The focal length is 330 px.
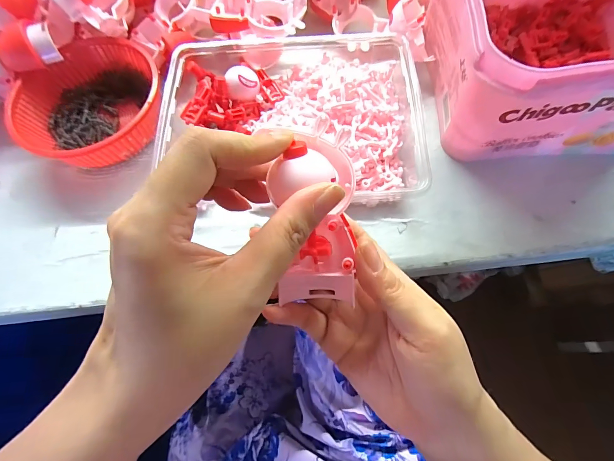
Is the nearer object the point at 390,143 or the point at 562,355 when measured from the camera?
the point at 390,143

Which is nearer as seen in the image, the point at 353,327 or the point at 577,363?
the point at 353,327

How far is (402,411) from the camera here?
0.603 feet

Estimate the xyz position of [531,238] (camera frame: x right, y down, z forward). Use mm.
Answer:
(188, 6, 273)

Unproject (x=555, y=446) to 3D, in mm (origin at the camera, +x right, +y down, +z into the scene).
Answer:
(702, 610, 921)

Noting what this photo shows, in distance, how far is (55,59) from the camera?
31.4cm

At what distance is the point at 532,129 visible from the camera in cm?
26.2

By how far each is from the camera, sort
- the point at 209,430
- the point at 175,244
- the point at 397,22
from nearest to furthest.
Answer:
the point at 175,244, the point at 397,22, the point at 209,430

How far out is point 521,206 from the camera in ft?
0.942

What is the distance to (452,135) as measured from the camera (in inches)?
11.16

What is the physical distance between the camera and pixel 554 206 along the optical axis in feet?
0.931

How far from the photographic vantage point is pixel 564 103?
23.2 centimetres

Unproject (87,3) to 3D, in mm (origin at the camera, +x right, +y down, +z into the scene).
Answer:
(-208, -215, 310)

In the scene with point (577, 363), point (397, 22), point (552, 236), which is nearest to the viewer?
point (552, 236)

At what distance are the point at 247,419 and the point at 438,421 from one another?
324 millimetres

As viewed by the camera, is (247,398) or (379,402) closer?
(379,402)

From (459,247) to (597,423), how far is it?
0.955m

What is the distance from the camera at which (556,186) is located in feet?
0.954

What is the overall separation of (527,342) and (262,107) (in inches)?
39.67

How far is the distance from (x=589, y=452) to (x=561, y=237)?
0.972 metres

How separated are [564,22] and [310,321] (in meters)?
0.389

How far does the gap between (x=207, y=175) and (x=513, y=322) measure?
3.536ft

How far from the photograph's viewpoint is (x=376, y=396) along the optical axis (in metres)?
0.194
